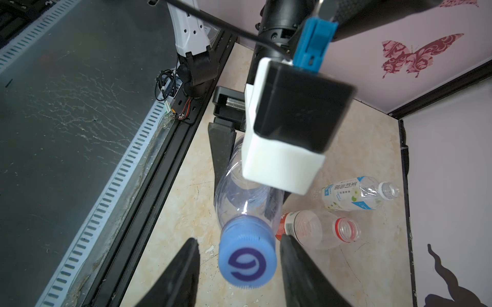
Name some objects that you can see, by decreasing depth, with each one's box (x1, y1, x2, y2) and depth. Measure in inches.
bottle with white-blue label: [320, 176, 399, 211], 12.9 in
clear bottle with red label: [276, 209, 361, 250], 11.3 in

